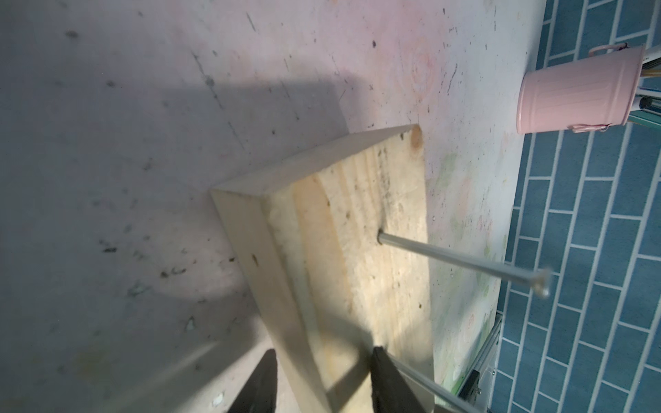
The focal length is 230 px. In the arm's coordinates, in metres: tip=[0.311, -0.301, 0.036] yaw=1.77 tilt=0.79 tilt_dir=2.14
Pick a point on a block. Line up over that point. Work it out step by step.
Block: at (339, 233)
Spot straight below the gripper: (323, 352)
Error right in the image: about -0.002 m
Error up in the image: about 0.049 m
Image right, in the arm's axes = (cos(yaw), sin(yaw)) = (cos(1.77), sin(1.77)) = (-0.198, 0.980)
Image up, in the arm's axes = (-sin(yaw), cos(yaw)) = (-0.980, -0.198)
Move = error right * image right + error up * image up = -0.002 * (-0.198, 0.980) + 0.049 * (-0.980, -0.198) = (-0.048, -0.012) m
Goal = tip + move = (0.311, -0.301) + (-0.048, -0.012) = (0.263, -0.313) m
Distance to move = sqrt((-0.048)^2 + (-0.012)^2) = 0.049 m
Lined up before the move (within 0.02 m)? 0.049 >= 0.02, so no
